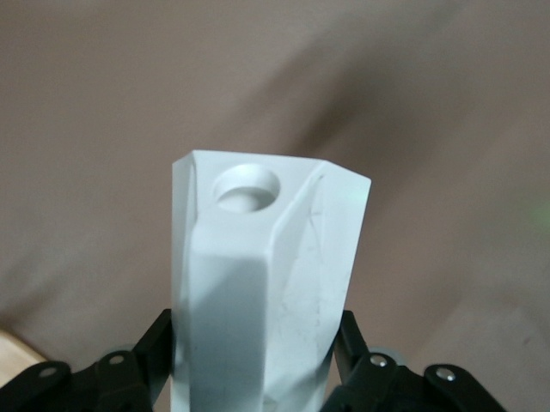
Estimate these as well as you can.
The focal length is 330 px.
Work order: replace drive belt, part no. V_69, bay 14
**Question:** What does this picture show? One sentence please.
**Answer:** A white, angular object with a round recess in its top sits between two black gripper fingers against a blurry brownish background.

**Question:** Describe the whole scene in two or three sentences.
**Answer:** A white faceted object with a round hollow near its top stands in the middle, with black gripper fingers on either side of it. Behind it is a blurry brownish-grey surface with soft shadows. Part of a pale, light-coloured item shows at the lower left edge.

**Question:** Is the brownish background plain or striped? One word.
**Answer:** Plain

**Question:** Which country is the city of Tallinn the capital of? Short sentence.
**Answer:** Tallinn is the capital of Estonia.

**Question:** Does the spot at 436,106 lie farther from the camera than the point at pixel 263,282? Reply YES or NO.
**Answer:** YES

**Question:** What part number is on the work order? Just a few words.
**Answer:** Part no. V_69

**Question:** Compute the depth of the spot at 292,340 in camera coordinates. No need to be exact.
**Answer:** ~14 centimeters

